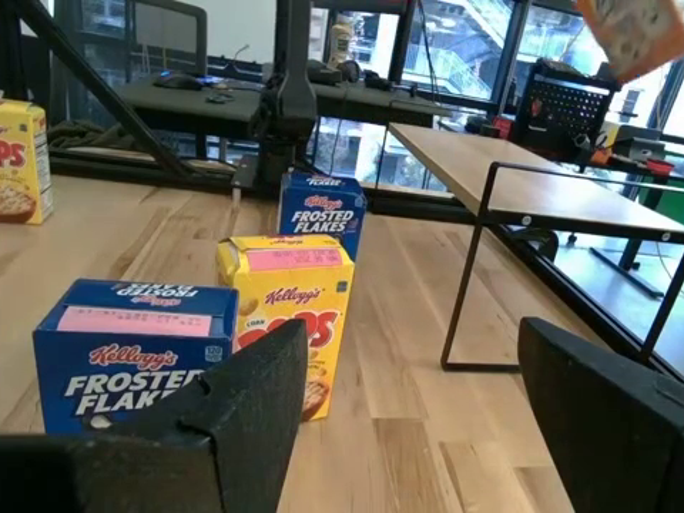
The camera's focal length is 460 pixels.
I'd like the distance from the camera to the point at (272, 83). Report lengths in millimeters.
678 mm
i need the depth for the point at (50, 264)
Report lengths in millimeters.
462 mm
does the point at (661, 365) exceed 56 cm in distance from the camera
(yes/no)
No
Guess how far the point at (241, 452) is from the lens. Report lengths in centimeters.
6.9 cm
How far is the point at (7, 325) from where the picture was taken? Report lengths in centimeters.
37.1 cm
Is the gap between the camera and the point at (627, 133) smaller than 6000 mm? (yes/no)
Yes
